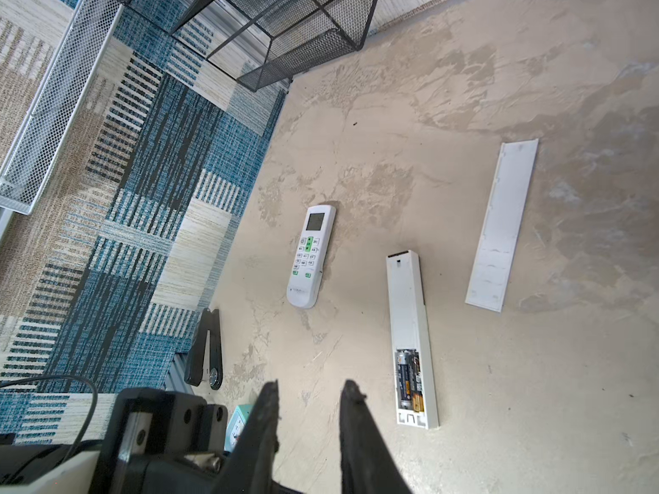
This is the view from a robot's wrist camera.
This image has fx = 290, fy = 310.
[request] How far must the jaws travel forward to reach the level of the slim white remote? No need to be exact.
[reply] Roughly 31 centimetres.
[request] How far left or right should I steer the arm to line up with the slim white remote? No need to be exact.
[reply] It comes to 1 centimetre right.
